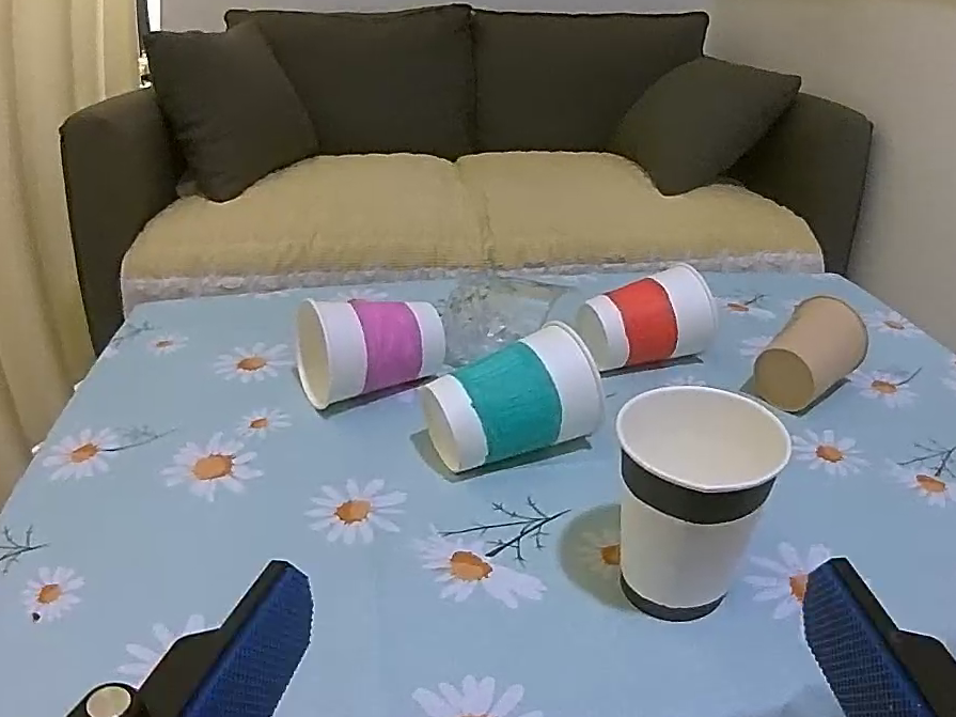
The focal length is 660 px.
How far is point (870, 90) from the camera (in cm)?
98.7
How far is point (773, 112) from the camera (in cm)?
106.6
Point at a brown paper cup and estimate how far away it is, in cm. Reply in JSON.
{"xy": [816, 352], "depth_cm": 44.1}
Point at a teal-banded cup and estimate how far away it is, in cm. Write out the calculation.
Position in the image: (537, 394)
Opposite edges: (431, 444), (595, 366)
Size in pixels = sqrt((595 - 431)^2 + (444 - 366)^2) = 182 px
Physical size ≈ 10.2 cm
Depth = focal length * physical size / size in pixels = 660 * 10.2 / 182 = 37.0 cm
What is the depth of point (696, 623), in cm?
28.7
